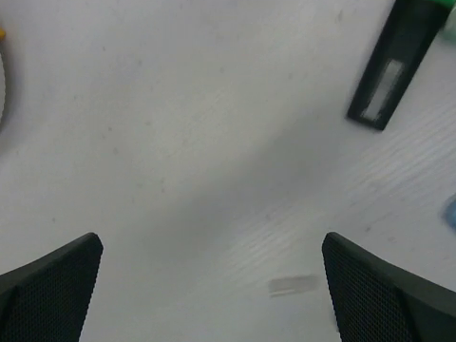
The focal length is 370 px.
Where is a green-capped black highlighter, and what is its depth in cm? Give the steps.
Location: (422, 9)
Endpoints: (384, 27), (427, 49)
Span in the image = √((427 - 384)² + (49 - 27)²) = 48 px
Actual span ≈ 2.6 cm
Distance = focal length × actual span / span in the image = 370 × 2.6 / 48 = 20.0 cm
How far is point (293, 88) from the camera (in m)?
0.23
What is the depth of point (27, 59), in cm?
26.8
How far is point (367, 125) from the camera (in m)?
0.22
